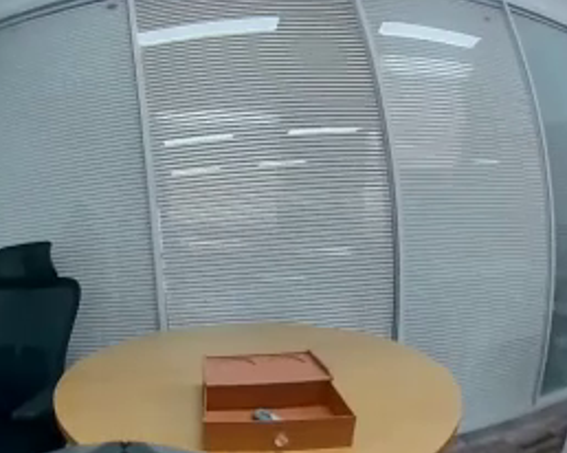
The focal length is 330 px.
I need to know which of the box and the spot at pixel (264, 29) is farther from the camera.
Answer:
The spot at pixel (264, 29).
What depth would a depth sensor at the camera report for the spot at pixel (49, 322)?
Answer:
Approximately 1.0 m.
